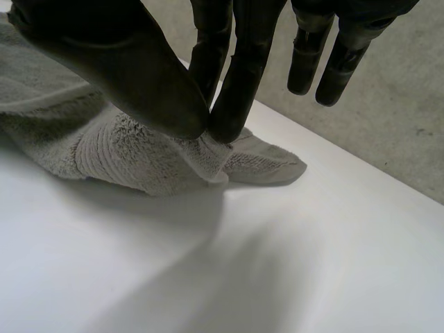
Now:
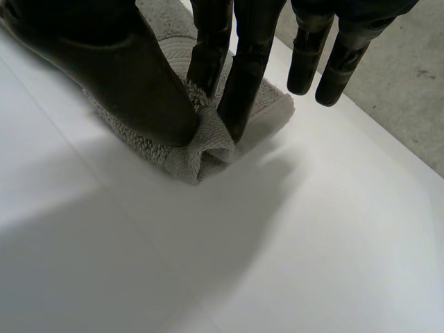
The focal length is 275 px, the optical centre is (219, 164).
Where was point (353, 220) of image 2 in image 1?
[391, 281]
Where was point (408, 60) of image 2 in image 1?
[404, 122]
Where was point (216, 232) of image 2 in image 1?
[283, 313]
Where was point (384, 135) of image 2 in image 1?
[401, 189]
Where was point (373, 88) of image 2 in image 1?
[381, 148]
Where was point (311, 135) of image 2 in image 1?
[337, 208]
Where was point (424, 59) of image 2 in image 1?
[418, 120]
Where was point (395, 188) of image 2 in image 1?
[423, 241]
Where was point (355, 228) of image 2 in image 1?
[395, 289]
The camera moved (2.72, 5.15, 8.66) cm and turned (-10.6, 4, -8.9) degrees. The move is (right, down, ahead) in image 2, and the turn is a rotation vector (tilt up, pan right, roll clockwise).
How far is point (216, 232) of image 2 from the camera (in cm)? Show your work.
Match in image 1: (283, 313)
Lens distortion: small
Without the rotation = (283, 313) rotated by (10.6, -4, 8.9) degrees = (241, 257)
Disparity in x = 241 - 216 = 25 px
Pixels from centre = 241 - 219 = 22 px
Depth = (focal length * move right - pixels from centre * move ahead) / disparity = (275 * 2.72 - 22 * 8.66) / 25 = (748 - 190.52) / 25 = 557.48 / 25 = 22.3 cm
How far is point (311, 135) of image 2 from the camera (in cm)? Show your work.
Match in image 1: (337, 208)
Lens distortion: small
Without the rotation = (337, 208) rotated by (10.6, -4, 8.9) degrees = (309, 172)
Disparity in y = 172 - 135 = 37 px
Pixels from centre = 172 - 164 = 8 px
Depth = (focal length * move down - pixels from centre * move ahead) / disparity = (275 * 5.15 - 8 * 8.66) / 37 = (1416.25 - 69.28) / 37 = 1346.97 / 37 = 36.4 cm
